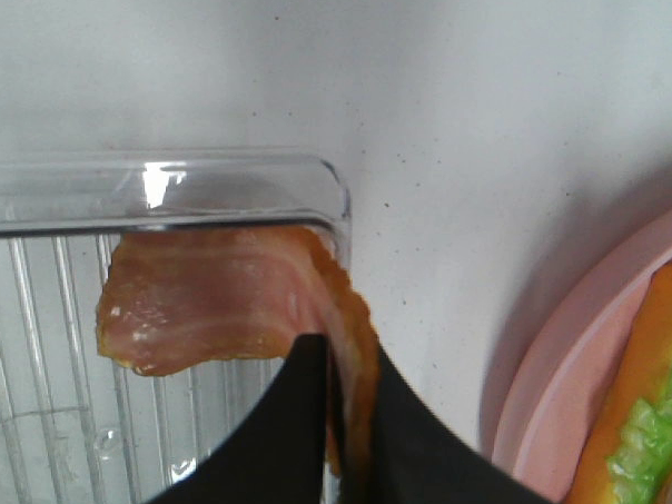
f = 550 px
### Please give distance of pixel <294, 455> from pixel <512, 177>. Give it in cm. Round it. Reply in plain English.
The distance of pixel <294, 455> from pixel <512, 177> is about 13 cm.

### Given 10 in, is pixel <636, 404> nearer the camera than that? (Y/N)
Y.

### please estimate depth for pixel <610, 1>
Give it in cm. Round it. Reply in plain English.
From the viewpoint of this photo, pixel <610, 1> is 16 cm away.

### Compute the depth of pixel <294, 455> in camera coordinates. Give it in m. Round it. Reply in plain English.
From where the picture was taken, pixel <294, 455> is about 0.07 m away.

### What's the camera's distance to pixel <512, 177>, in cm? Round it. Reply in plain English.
Looking through the camera, pixel <512, 177> is about 18 cm away.

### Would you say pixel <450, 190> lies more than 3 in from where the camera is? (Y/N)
Y.

